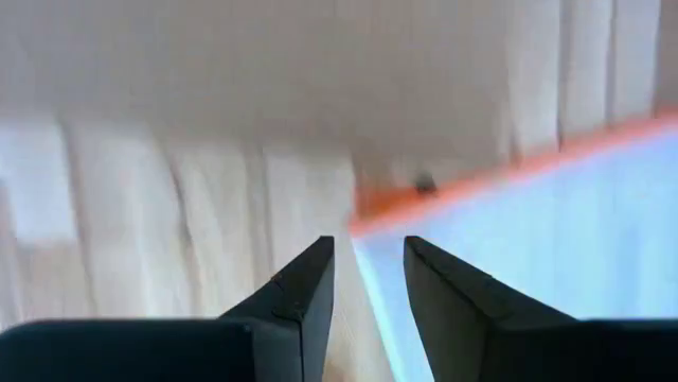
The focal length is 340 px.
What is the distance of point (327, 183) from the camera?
0.914 feet

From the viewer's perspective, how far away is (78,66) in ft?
0.81

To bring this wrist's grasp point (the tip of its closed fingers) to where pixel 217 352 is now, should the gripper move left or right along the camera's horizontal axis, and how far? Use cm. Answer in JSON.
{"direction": "left", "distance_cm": 2.3}

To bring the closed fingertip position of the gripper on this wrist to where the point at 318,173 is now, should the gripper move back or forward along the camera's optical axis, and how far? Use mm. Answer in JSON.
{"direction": "forward", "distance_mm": 167}

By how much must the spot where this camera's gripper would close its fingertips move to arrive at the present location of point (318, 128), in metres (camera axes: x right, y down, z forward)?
(-0.028, -0.071, 0.163)

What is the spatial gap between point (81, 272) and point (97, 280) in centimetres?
1.4

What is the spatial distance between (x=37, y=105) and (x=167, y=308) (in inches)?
7.03

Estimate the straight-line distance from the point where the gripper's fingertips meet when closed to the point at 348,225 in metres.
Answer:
0.17

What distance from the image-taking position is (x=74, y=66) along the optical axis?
0.25 meters

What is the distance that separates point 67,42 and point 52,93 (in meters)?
0.04

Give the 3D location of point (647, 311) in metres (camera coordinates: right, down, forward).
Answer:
(0.293, 0.112, 0.325)

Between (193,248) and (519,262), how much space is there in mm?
280

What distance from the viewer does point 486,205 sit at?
295mm

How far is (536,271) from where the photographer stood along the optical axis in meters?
0.31

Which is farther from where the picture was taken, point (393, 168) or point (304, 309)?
point (393, 168)

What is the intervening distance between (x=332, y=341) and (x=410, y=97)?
21.6 cm

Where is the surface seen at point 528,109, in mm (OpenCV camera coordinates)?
(158, -71, 288)

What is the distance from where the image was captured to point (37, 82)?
245 mm

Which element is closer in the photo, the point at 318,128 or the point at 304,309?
the point at 304,309

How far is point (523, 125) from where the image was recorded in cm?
29.0

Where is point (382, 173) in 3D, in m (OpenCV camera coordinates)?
(0.034, -0.017, 0.282)

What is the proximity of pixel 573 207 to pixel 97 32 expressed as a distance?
1.339ft

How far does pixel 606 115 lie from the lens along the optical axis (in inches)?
11.66

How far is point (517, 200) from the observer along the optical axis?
0.974 feet

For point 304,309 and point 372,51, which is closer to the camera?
point 304,309
